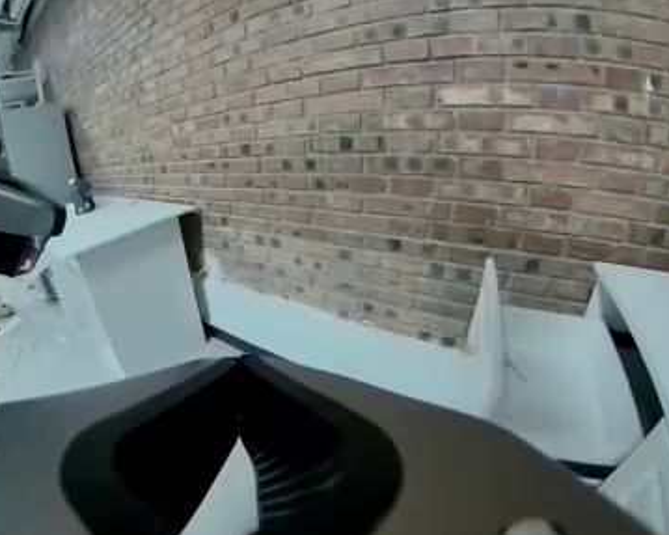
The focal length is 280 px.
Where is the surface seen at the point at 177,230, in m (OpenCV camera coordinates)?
(-0.668, -0.151, 1.073)

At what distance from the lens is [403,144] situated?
2.422ft

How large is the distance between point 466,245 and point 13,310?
9.306 ft

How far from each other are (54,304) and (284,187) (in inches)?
81.33

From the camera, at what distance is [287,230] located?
1011mm

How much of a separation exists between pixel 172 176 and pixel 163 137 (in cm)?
19.8

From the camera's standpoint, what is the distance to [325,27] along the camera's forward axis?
25.05 inches

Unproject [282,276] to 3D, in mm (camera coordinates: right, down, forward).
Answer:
(-206, 40, 1125)

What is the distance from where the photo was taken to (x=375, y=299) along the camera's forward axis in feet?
3.272

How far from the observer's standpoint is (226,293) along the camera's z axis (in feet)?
4.236

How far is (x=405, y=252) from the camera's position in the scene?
2.888 ft

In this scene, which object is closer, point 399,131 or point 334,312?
point 399,131

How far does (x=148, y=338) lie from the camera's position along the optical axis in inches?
40.49

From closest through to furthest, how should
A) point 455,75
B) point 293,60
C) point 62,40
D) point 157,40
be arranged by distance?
point 455,75
point 293,60
point 157,40
point 62,40

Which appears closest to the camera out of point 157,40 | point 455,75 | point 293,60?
point 455,75

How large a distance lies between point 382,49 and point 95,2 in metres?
1.720

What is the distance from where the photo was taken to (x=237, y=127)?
2.916ft

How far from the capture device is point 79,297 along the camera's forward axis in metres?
0.846

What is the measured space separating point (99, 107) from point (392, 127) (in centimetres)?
172.1

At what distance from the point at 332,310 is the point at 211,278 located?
0.648 metres

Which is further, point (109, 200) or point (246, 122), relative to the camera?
point (109, 200)

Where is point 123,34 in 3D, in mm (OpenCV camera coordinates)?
(-975, -1170, 834)

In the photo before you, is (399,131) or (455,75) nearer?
(455,75)
